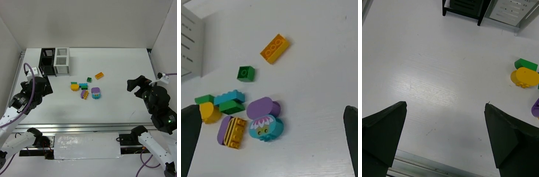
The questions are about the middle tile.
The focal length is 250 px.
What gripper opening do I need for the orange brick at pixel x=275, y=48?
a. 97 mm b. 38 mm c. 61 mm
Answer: b. 38 mm
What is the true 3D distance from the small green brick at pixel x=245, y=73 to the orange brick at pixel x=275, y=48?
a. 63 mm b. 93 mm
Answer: b. 93 mm
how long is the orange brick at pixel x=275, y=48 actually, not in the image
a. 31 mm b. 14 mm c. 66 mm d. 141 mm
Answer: c. 66 mm
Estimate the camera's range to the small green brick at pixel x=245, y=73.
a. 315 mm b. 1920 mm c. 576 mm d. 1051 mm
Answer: c. 576 mm
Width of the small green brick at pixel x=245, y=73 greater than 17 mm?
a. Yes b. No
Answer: a. Yes
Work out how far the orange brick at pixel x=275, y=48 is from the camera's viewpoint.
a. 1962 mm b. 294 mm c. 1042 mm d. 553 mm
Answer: d. 553 mm
